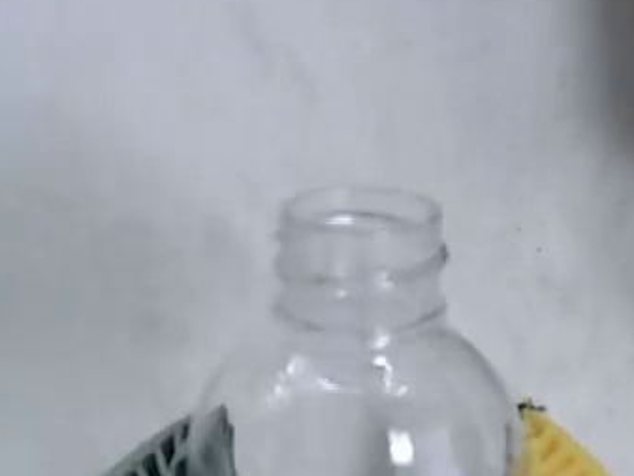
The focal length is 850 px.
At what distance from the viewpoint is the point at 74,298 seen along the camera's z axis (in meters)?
0.250

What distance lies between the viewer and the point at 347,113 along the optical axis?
24.2 centimetres

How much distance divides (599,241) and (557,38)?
5.6 centimetres

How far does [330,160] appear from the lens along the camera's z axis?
0.242 m

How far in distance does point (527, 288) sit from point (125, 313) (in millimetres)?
115

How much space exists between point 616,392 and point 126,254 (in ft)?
0.467

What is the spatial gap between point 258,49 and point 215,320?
7.8 cm

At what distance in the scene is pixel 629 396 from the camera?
8.82 inches

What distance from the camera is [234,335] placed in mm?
242

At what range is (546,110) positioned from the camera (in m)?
0.234

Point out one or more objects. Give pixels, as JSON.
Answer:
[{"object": "clear bottle", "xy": [362, 418]}]

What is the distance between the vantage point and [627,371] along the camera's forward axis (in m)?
0.225

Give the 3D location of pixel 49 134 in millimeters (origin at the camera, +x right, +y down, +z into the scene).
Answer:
(-78, -30, 254)

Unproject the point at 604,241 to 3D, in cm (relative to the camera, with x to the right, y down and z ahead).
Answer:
(7.7, 0.1, 22.8)

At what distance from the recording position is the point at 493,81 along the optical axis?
0.237 metres
